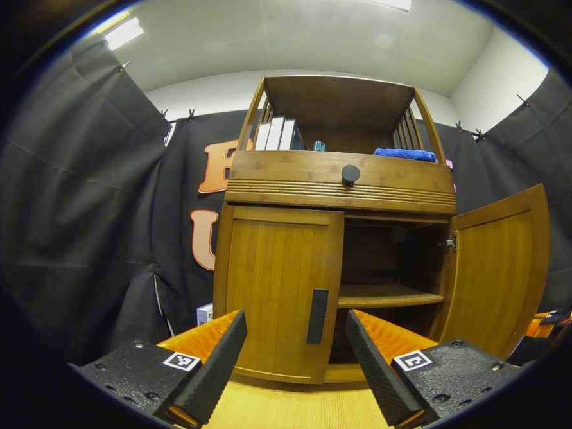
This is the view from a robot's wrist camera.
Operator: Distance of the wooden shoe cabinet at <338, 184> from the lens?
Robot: 430 mm
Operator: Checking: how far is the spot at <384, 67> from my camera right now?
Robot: 1441 mm
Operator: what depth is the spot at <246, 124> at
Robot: 544 mm
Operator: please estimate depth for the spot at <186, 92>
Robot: 1855 mm
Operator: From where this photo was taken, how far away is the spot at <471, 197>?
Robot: 764 mm
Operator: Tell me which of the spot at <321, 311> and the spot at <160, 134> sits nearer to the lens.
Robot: The spot at <321, 311>
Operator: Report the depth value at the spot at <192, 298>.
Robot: 929 mm
